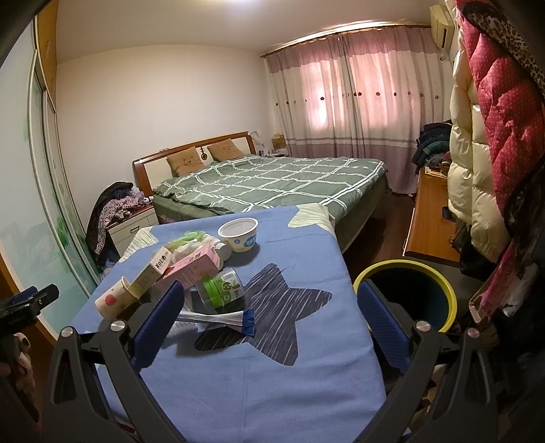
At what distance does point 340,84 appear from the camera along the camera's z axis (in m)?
2.553

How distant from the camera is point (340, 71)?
8.007ft

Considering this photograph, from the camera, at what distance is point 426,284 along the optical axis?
0.375m

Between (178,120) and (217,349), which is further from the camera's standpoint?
(178,120)

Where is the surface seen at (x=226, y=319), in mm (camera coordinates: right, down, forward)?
(-64, 138, 278)

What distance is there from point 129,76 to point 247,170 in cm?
212.3

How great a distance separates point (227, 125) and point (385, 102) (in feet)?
7.956

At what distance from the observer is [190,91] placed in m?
2.431

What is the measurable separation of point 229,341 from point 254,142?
3.558 m

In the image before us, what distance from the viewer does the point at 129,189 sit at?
191.1 centimetres

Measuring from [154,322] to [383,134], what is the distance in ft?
10.628

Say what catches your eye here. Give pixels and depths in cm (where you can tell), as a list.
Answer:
- white tub (238, 235): 45.4 cm
- bin (437, 276): 34.8 cm
- silver sachet (218, 319): 27.5 cm
- clear bottle (221, 288)

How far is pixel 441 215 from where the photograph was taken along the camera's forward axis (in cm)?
81.1

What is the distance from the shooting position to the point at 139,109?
6.512ft

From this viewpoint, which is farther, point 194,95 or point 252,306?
point 194,95

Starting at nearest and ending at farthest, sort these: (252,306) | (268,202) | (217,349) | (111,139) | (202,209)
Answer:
(217,349)
(252,306)
(268,202)
(202,209)
(111,139)

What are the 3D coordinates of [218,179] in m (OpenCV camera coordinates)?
(-0.595, -0.515, 2.320)

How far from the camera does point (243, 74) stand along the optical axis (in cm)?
297.8
